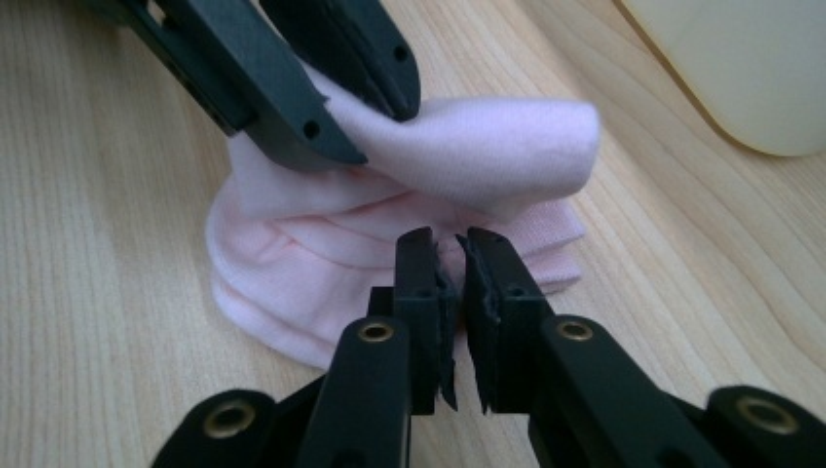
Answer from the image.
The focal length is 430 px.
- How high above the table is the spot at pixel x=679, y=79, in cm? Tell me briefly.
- It's 0.0cm up.
